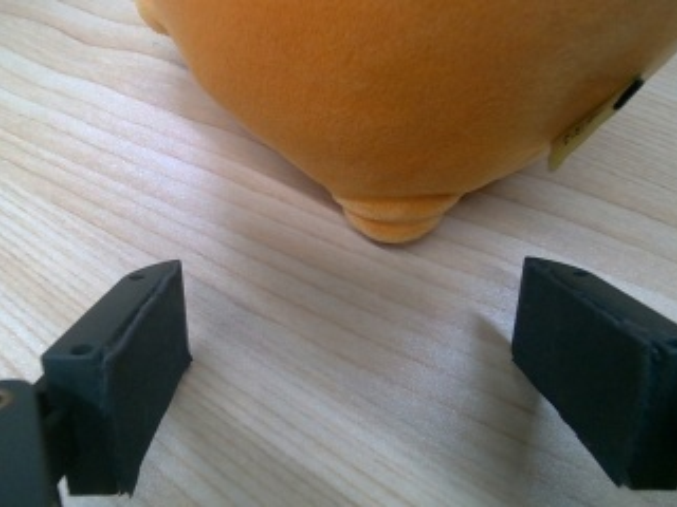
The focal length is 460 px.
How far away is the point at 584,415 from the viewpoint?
74 mm

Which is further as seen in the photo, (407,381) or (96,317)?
(407,381)

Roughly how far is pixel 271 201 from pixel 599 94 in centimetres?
8.2

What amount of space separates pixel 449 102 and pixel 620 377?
0.159 feet

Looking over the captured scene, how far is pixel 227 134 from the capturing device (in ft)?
0.460

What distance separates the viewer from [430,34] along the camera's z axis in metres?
0.067

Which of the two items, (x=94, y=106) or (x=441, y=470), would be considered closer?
(x=441, y=470)

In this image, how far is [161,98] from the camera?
14.7 centimetres

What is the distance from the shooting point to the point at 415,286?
11.7cm

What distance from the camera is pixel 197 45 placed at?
85 millimetres

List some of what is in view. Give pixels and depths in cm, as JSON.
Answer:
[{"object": "side tag", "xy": [593, 127], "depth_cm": 7.5}]

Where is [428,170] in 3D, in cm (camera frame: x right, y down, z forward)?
(1.8, -1.7, 9.3)

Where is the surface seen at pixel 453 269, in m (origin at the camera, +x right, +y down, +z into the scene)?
(0.029, 0.004, 0.120)

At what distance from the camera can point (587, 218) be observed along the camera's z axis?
0.130m

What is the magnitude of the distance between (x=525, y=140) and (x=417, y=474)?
0.070 metres

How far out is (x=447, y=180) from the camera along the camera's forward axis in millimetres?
97

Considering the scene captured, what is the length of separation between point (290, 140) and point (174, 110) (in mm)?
69

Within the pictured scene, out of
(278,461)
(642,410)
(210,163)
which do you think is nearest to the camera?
(642,410)
